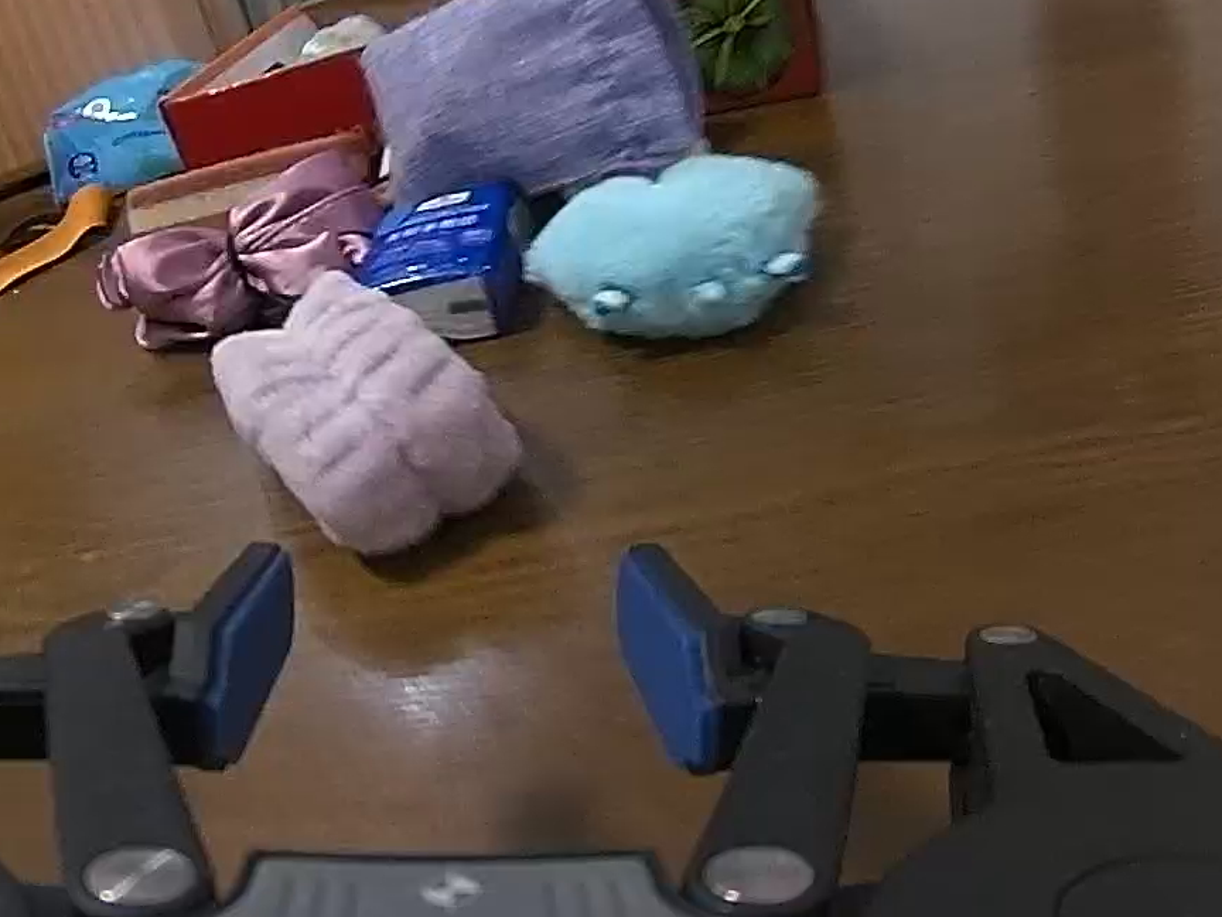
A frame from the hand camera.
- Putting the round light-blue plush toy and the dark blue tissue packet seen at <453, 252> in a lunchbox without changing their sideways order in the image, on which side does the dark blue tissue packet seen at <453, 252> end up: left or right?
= left
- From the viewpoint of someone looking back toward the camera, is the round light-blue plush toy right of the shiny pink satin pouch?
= no
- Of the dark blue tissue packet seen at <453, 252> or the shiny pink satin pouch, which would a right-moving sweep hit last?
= the dark blue tissue packet
